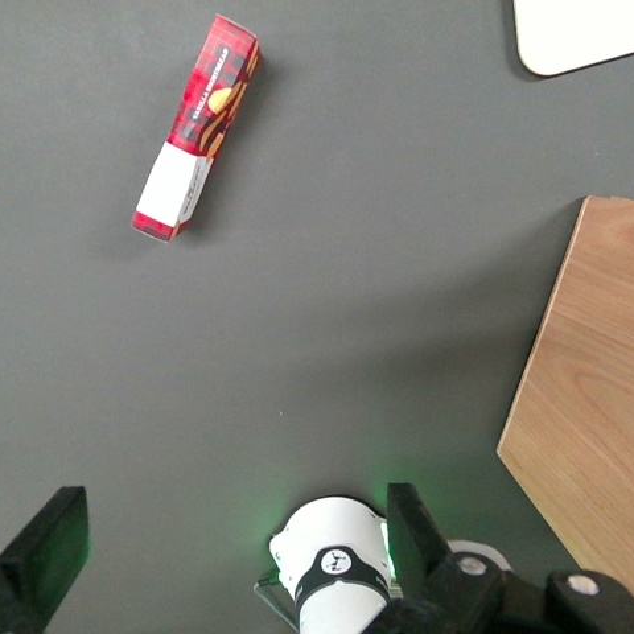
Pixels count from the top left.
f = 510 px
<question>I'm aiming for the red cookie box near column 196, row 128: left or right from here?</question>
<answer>left</answer>
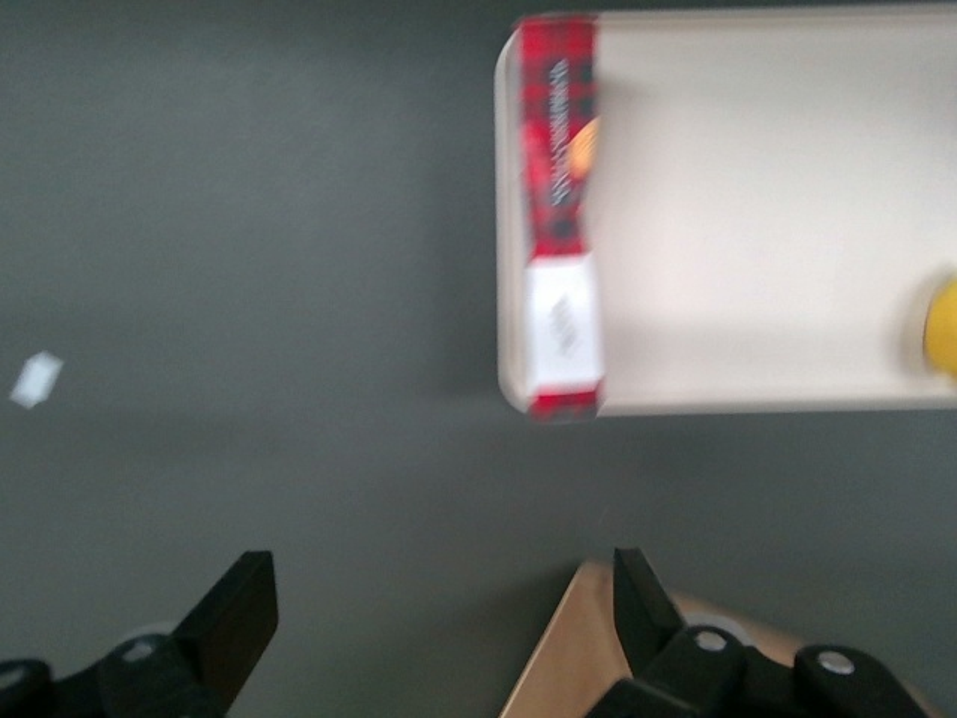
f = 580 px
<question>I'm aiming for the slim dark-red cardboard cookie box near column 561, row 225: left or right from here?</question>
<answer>right</answer>
